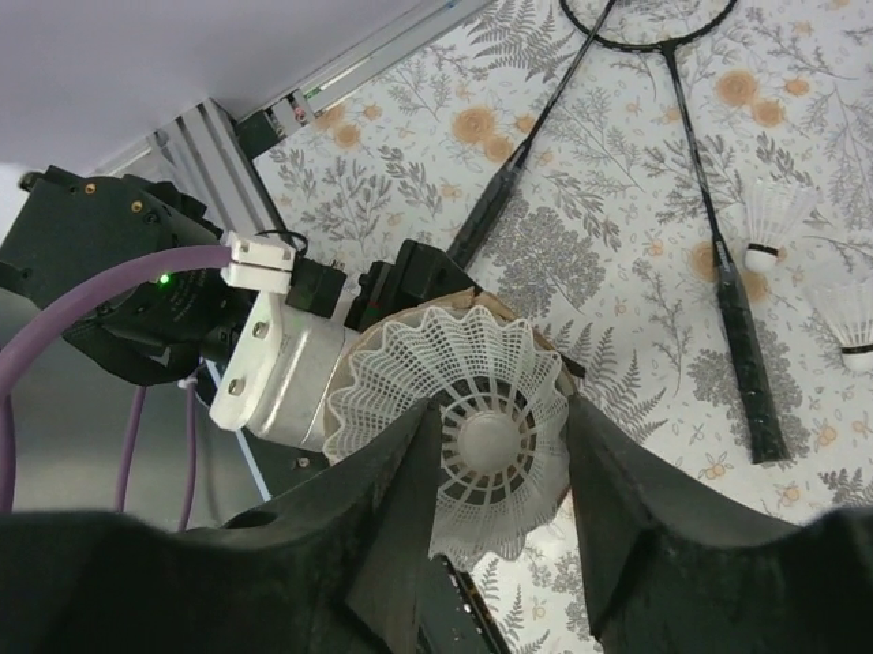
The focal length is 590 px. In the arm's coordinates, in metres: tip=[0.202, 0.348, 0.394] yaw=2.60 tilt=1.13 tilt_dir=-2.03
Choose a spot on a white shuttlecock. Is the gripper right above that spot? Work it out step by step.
White shuttlecock: at (463, 360)
Going straight down, the gripper lands at: (505, 407)
Error right in the picture ≈ -0.010 m
Error up in the picture ≈ 0.013 m
Picture right, in the arm's axes = (cos(yaw), sin(yaw)) = (cos(2.60), sin(2.60)) = (-0.857, 0.516)
Picture up, in the arm's axes = (-sin(yaw), cos(yaw)) = (-0.516, -0.857)
Move = error right × picture right + error up × picture up = -0.010 × (-0.857, 0.516) + 0.013 × (-0.516, -0.857) = (0.002, -0.016) m
Target = tip + move = (0.202, 0.348) + (0.002, -0.016) = (0.204, 0.332) m
Length of the move = √(0.002² + (-0.016)²) = 0.016 m
Lined up (within 0.02 m)? 0.016 < 0.02, so yes
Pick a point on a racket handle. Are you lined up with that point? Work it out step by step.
Racket handle: at (767, 446)
Going straight down, the gripper lands at: (505, 407)
Error right in the picture ≈ 0.151 m
Error up in the picture ≈ 0.011 m (measured in the arm's xy plane; from this camera angle, the point appears below the landing spot)
Picture right, in the arm's axes = (cos(yaw), sin(yaw)) = (cos(2.60), sin(2.60)) = (-0.857, 0.516)
Picture up, in the arm's axes = (-sin(yaw), cos(yaw)) = (-0.516, -0.857)
Move = error right × picture right + error up × picture up = 0.151 × (-0.857, 0.516) + 0.011 × (-0.516, -0.857) = (-0.135, 0.068) m
Target = tip + move = (0.202, 0.348) + (-0.135, 0.068) = (0.067, 0.416) m
Length of the move = √((-0.135)² + 0.068²) = 0.151 m
Lined up (within 0.02 m)? 0.151 ≥ 0.02, so no
